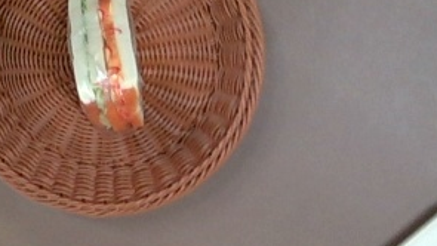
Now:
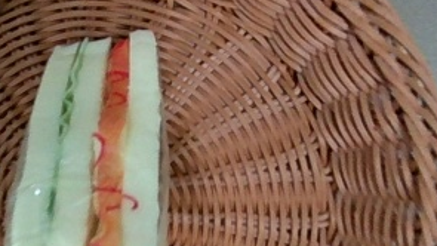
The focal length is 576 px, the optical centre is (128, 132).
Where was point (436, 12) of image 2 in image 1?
out of view
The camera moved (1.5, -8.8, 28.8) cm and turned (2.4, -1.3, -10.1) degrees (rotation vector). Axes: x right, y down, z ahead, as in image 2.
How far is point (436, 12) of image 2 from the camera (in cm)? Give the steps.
In image 1: out of view, so can't triangulate
Depth ≈ 25.1 cm
